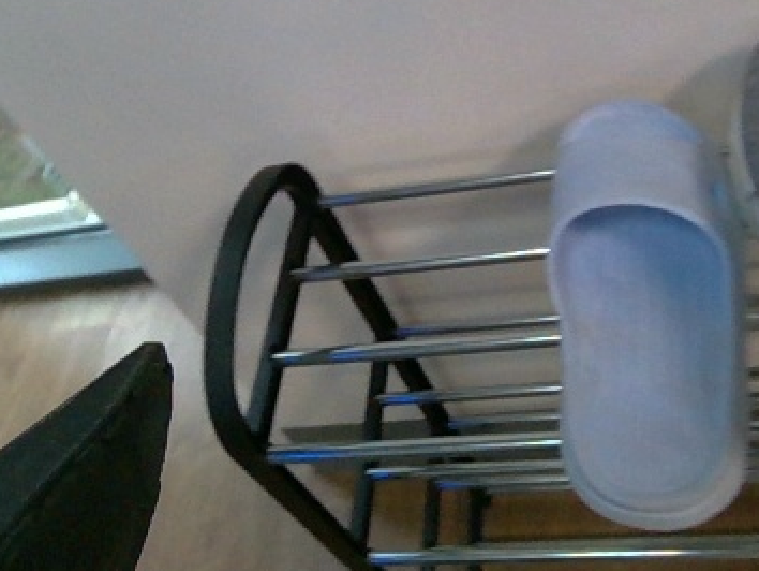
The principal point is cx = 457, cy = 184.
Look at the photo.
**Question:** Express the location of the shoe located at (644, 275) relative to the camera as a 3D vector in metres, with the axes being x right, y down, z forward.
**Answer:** [0.091, 0.044, 0.415]

